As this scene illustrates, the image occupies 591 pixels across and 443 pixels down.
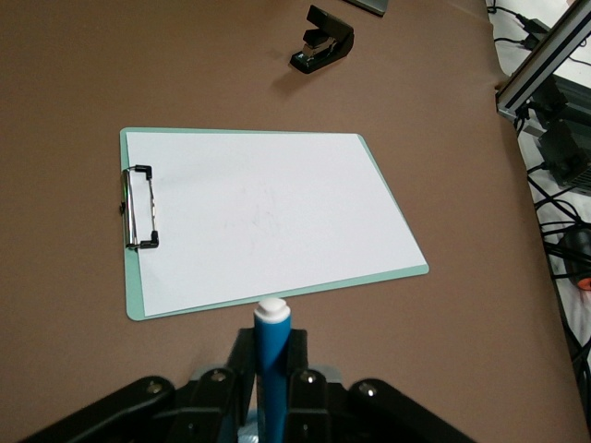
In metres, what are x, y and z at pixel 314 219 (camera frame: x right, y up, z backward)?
(0.018, 0.004, -0.394)

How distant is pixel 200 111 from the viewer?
1.454ft

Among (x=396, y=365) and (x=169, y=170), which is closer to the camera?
(x=396, y=365)

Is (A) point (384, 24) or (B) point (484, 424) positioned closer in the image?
(B) point (484, 424)

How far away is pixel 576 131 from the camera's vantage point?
2.022ft

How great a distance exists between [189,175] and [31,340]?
0.20 meters

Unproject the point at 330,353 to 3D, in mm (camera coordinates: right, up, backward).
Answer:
(28, -115, -313)

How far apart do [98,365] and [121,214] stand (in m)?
0.14

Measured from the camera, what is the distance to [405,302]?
1.205 ft

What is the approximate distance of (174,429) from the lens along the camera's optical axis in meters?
0.09

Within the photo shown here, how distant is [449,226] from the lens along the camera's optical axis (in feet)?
1.49

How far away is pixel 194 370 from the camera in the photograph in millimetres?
273

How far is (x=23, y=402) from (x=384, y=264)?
1.057 feet

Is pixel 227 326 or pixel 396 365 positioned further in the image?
pixel 396 365

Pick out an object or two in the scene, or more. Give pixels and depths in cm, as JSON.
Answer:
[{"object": "marker", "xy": [272, 337], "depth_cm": 14.4}]

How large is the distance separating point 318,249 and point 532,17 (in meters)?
1.28

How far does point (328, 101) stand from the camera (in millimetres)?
537

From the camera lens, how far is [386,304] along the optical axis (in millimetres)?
360
